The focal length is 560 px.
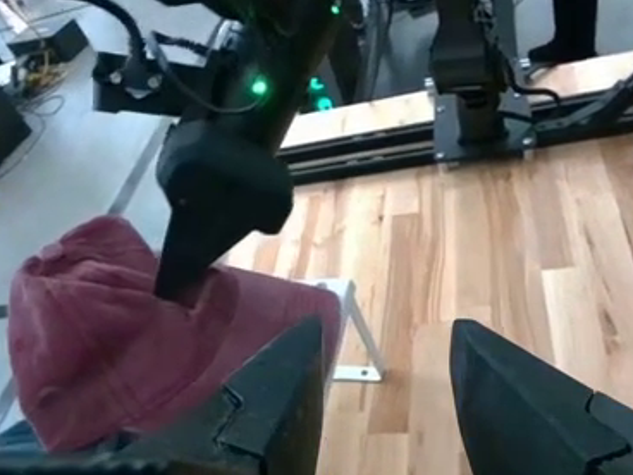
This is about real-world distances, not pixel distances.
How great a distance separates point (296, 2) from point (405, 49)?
2.501m

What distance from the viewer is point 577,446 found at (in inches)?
2.33

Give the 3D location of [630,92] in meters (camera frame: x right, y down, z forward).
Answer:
(0.370, -0.171, 0.640)

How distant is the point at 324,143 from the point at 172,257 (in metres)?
0.540

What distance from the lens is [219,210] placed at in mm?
301

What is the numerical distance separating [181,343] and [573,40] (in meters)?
2.136

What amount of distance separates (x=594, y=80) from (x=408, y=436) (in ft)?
1.869

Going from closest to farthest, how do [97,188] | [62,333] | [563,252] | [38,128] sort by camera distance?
[62,333] < [563,252] < [97,188] < [38,128]

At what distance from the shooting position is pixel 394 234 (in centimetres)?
68.0

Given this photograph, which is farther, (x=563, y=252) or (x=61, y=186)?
(x=61, y=186)

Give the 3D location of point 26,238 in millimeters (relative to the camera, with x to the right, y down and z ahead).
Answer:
(-1345, 6, 2643)

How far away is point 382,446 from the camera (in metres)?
0.496

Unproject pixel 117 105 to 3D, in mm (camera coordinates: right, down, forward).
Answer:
(-109, -72, 313)

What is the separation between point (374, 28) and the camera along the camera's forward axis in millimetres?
2573

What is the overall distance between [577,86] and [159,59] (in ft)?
2.149

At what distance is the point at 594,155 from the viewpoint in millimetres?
666

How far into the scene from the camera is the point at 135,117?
3184mm

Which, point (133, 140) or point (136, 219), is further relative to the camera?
point (133, 140)

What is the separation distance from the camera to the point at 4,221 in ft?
9.288

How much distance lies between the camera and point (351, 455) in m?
0.500

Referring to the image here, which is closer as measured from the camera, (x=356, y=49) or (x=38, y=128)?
(x=356, y=49)

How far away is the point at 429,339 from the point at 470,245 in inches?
5.24

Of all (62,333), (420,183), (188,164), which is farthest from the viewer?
(420,183)
